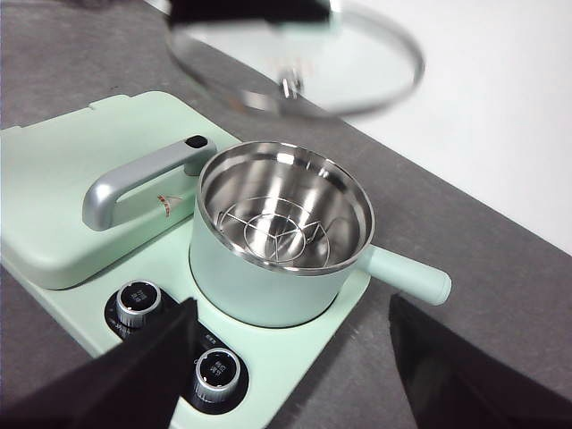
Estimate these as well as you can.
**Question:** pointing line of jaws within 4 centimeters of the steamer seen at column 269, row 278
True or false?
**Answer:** false

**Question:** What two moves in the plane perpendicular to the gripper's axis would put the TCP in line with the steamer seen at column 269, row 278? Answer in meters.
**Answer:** left 0.018 meters, down 0.082 meters

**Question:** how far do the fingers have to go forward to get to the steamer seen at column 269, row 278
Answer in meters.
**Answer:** approx. 0.159 meters

